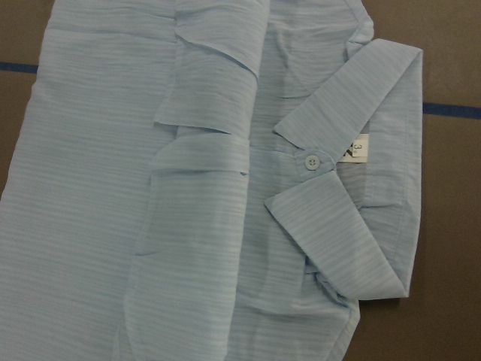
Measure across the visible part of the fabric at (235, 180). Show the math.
Real size ≈ 37.6 cm
Endpoints: (7, 180), (419, 180)
Size in pixels = 419 - 7 = 412 px
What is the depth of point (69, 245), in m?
0.31
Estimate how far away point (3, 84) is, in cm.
37.3
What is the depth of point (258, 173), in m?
0.29
